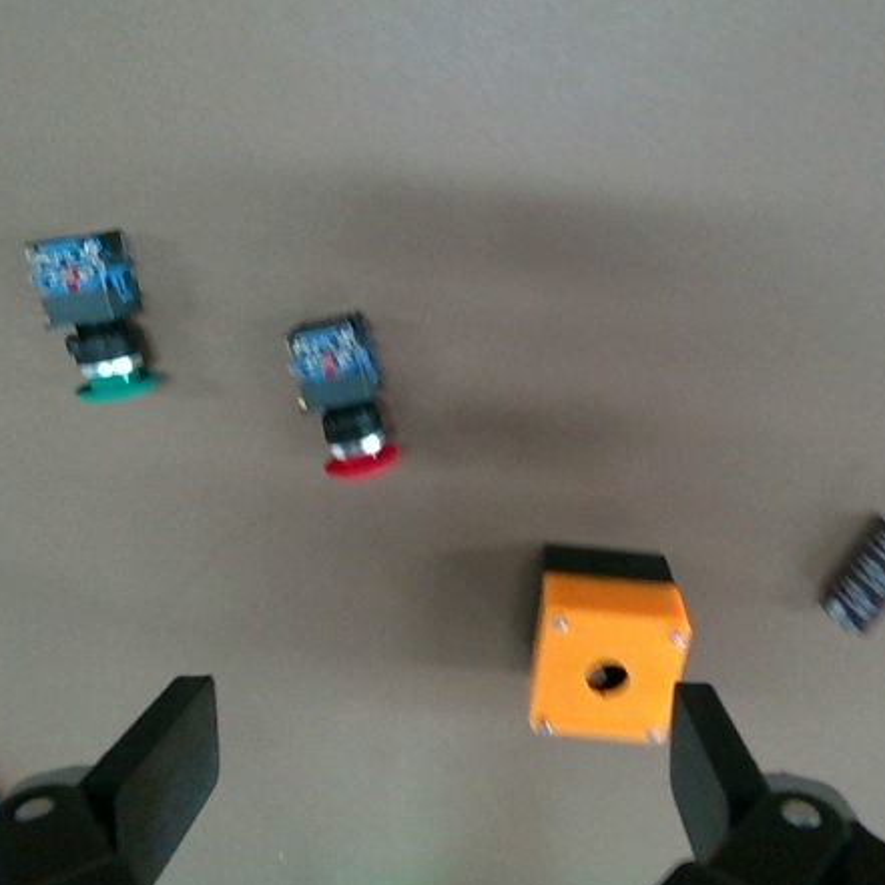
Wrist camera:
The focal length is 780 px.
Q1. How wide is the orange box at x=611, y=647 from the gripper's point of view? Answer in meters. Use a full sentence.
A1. In reality, the orange box at x=611, y=647 is 0.077 meters wide.

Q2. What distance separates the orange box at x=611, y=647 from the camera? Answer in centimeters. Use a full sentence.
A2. The orange box at x=611, y=647 is at a depth of 38.9 centimeters.

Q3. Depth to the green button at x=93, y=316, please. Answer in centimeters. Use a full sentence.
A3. The green button at x=93, y=316 has a depth from the camera of 35.7 centimeters.

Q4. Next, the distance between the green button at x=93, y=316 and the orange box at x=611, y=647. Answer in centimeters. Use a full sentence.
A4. The distance separating the green button at x=93, y=316 and the orange box at x=611, y=647 is roughly 29.4 centimeters.

